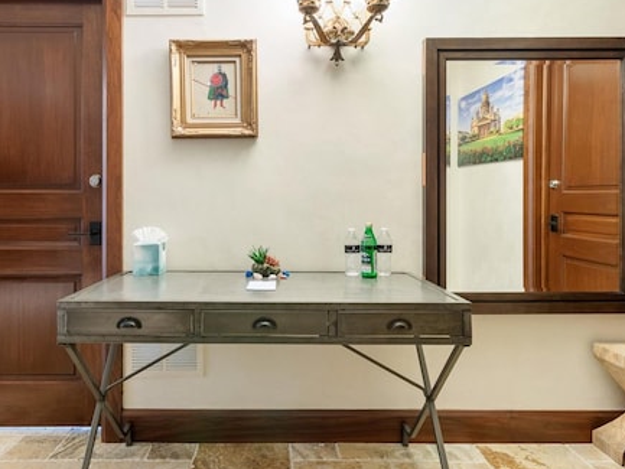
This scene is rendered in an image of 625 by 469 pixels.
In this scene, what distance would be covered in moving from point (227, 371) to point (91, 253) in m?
0.94

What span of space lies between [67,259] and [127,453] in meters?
1.02

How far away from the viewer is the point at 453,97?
7.70 feet

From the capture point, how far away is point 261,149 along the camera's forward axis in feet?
7.69

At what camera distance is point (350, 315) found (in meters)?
1.72

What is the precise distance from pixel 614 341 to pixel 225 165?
212cm

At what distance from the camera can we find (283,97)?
2334 mm

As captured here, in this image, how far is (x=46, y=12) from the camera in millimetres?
2334

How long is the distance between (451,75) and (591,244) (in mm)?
1072

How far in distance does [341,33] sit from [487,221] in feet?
3.76

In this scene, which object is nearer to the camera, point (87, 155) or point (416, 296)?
point (416, 296)

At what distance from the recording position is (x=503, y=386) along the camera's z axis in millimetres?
2494

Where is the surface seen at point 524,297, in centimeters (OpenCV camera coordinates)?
(102, 30, 241)

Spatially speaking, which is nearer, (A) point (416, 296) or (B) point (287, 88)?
(A) point (416, 296)

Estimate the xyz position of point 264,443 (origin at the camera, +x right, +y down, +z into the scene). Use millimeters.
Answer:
(-241, 1028, 2370)

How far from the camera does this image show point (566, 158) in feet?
7.87

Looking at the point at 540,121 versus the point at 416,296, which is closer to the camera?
the point at 416,296

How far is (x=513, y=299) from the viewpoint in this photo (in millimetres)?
2405

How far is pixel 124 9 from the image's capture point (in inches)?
88.5

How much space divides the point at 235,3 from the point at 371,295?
157cm

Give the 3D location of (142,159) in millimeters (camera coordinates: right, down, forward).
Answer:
(-853, -376, 2303)
